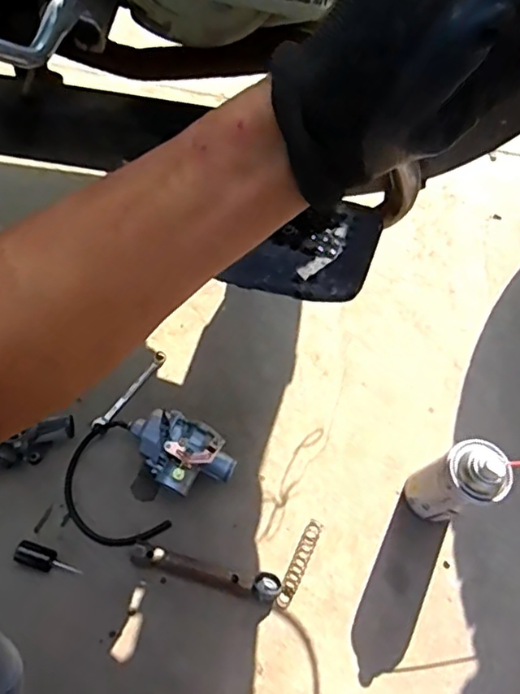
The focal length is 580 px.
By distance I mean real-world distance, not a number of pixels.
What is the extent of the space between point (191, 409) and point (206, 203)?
21.75 inches

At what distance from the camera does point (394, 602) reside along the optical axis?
0.691 meters

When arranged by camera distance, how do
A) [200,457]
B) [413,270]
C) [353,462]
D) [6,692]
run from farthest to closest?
[413,270], [353,462], [200,457], [6,692]

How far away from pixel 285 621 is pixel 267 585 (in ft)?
0.139

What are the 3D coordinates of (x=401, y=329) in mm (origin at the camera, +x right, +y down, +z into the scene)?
(199, -25, 831)

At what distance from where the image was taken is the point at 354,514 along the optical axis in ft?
2.385

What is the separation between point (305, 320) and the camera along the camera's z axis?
815 mm

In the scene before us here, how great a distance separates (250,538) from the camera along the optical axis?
2.299 ft

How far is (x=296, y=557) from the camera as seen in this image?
701mm

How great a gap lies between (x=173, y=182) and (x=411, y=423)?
24.08 inches

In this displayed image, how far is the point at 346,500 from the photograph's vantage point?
733 mm

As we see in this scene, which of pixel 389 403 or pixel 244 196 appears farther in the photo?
pixel 389 403

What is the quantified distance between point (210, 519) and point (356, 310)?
348 mm

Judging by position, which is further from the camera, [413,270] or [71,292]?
[413,270]

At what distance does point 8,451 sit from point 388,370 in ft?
1.603

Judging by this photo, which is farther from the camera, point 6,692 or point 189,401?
point 189,401

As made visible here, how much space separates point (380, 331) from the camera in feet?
2.710

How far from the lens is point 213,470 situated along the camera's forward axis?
68.6 centimetres

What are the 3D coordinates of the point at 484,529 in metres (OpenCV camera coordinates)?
(0.273, 0.221, 0.732)

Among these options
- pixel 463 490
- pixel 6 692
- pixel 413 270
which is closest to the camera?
pixel 6 692

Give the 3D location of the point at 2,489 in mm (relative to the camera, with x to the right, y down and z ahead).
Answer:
(-304, 168, 688)

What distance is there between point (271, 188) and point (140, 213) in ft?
0.184

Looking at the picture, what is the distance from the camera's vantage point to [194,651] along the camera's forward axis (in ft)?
2.138
